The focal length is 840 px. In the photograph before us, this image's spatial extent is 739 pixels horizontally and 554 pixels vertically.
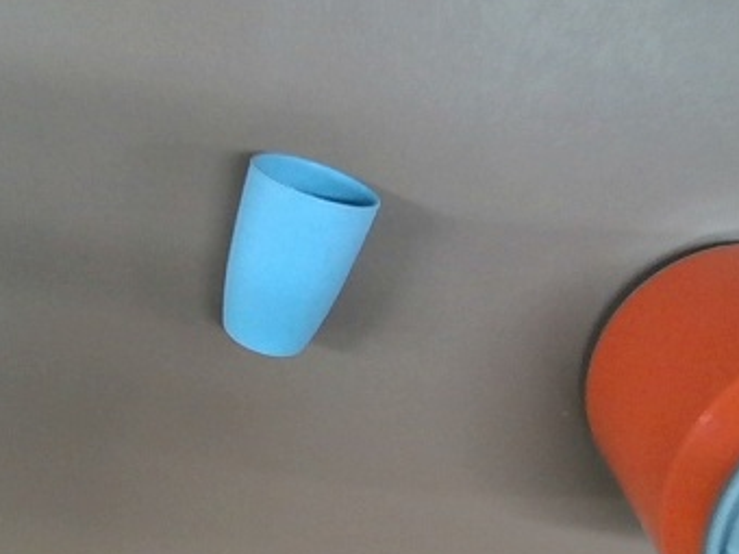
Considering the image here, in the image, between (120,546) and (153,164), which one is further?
(120,546)

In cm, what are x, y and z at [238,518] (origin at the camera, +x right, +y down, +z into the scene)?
(-9.4, 17.2, 58.4)

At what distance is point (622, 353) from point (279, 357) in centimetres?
21.6

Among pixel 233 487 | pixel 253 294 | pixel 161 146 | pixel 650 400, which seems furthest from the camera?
pixel 233 487

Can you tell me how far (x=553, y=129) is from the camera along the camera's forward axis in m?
0.510

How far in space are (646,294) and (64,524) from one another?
0.430 metres

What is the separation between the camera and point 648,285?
515 mm

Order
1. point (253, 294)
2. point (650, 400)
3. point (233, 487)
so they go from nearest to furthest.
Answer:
1. point (650, 400)
2. point (253, 294)
3. point (233, 487)

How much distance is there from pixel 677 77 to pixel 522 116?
0.089m

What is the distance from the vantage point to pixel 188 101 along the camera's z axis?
51.3cm

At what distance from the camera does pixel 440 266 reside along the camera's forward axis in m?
0.534

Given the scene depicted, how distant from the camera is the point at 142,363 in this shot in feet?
1.828

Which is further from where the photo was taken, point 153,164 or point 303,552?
point 303,552

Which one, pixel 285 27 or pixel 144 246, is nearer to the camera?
pixel 285 27

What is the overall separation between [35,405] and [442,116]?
0.334 m

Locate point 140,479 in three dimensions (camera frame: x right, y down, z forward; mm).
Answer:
(-162, 143, 579)

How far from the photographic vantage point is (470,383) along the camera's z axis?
553mm

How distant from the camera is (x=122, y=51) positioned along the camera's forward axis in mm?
507

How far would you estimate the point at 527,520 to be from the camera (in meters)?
0.577

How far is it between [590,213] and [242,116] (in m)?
0.219

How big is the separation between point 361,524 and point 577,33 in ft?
1.139

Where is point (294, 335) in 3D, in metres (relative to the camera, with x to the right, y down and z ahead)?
(-0.044, 0.035, 0.490)

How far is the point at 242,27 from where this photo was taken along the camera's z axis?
1.644ft
